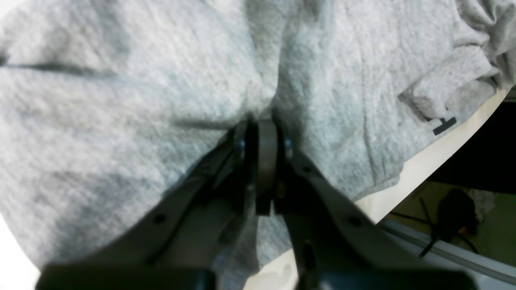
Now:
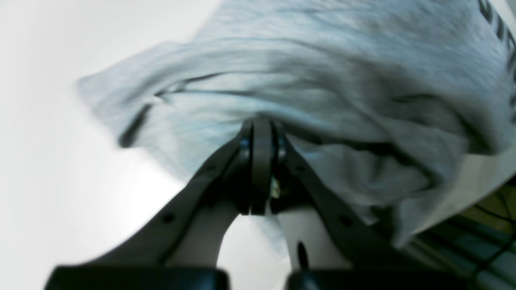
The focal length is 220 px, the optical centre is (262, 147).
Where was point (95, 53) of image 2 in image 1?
out of view
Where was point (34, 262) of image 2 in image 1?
out of view
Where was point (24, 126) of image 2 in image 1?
out of view
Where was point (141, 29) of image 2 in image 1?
out of view
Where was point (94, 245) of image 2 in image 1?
out of view
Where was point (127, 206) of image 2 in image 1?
out of view
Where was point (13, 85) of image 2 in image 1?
out of view
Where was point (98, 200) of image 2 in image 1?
out of view
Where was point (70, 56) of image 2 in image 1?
out of view
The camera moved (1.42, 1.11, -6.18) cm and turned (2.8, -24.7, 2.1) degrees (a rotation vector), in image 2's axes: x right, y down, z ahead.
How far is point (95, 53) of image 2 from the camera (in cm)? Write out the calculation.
Match in image 1: out of view, so can't triangulate
Estimated depth ~ 17.3 cm
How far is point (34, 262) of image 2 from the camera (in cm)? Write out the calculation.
Match in image 1: out of view, so can't triangulate
Estimated depth ~ 18.6 cm
